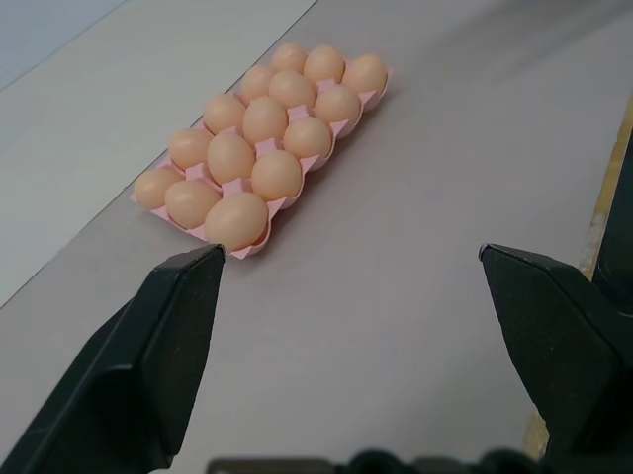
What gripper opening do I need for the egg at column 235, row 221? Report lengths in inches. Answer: 1.9 inches
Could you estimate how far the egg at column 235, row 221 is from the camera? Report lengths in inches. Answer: 11.1 inches
